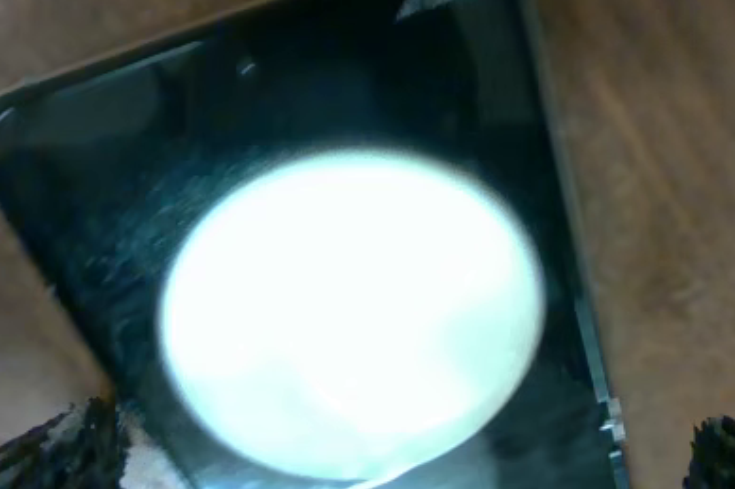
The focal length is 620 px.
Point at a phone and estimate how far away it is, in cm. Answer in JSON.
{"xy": [382, 59], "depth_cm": 9.0}
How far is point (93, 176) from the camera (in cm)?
8.9
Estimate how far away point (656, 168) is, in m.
0.11
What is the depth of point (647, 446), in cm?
13.1
